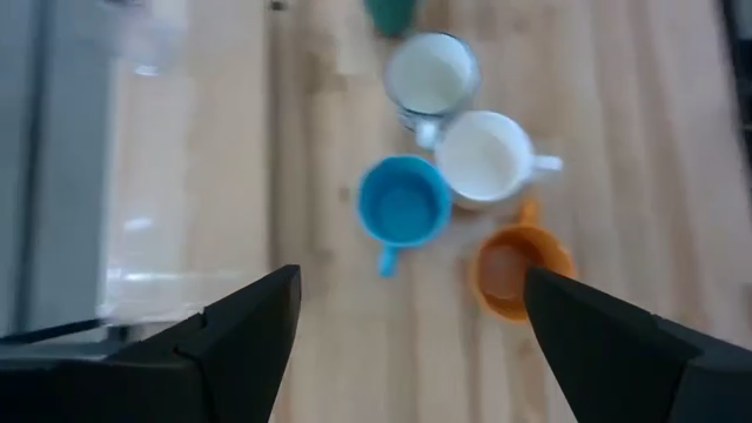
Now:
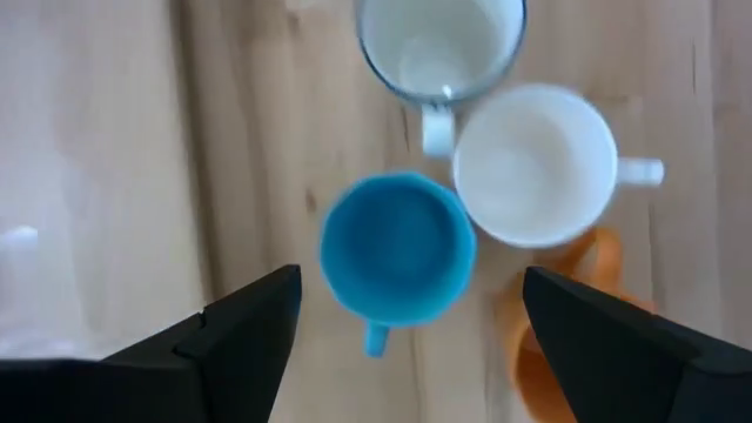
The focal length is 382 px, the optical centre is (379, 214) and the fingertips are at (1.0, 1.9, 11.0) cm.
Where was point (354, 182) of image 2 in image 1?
[376, 162]
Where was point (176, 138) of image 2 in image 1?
[265, 148]
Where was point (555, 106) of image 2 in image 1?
[494, 122]
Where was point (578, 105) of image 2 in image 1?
[506, 121]
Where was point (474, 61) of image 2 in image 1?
[447, 94]
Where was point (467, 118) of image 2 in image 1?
[446, 129]
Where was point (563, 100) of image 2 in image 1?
[498, 118]
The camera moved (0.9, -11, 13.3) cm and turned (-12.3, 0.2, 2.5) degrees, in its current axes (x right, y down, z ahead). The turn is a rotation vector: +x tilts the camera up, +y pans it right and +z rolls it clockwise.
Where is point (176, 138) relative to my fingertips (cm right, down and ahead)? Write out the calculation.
In image 1: (265, 148)
Lens distortion: small
Corrected for the turn = (265, 148) rotated by (12.3, -0.2, -2.5) degrees = (252, 64)
Disparity in x = 252 - 176 = 76 px
Pixels from centre = 252 - 379 = -127 px
Depth = (focal length × move right - pixels from centre × move ahead) / disparity = (382 × 0.9 - (-127) × 13.3) / 76 = (343.8 - (-1689.1)) / 76 = 2032.9 / 76 = 26.7 cm
Right of the camera = (x - centre x) × depth / focal length = (176 - 379) × 26.7 / 382 = -14.2 cm
Down from the camera = (y - centre y) × depth / focal length = (138 - 214) × 26.7 / 382 = -5.3 cm
Offset = (right, down, depth) - fingertips = (-14.2, -5.3, 26.7) - (1.0, 1.9, 11.0) = (-15.2, -7.2, 15.7) cm
Between the fingers? no
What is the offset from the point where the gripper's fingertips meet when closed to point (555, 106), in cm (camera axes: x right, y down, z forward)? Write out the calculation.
In image 1: (494, 122)
Lens distortion: small
Corrected for the turn = (494, 122) rotated by (12.3, -0.2, -2.5) degrees = (496, 24)
Disparity in y = 24 - 106 = -82 px
Pixels from centre = 24 - 214 = -190 px
Depth = (focal length × move down - pixels from centre × move ahead) / disparity = (382 × (-11) - (-190) × 13.3) / (-82) = (-4202 - (-2527)) / (-82) = -1675 / (-82) = 20.4 cm
Right of the camera ≈ 9.5 cm
Down from the camera ≈ -5.9 cm
Offset = (right, down, depth) - fingertips = (9.5, -5.9, 20.4) - (1.0, 1.9, 11.0) = (8.5, -7.8, 9.4) cm
Between the fingers? no
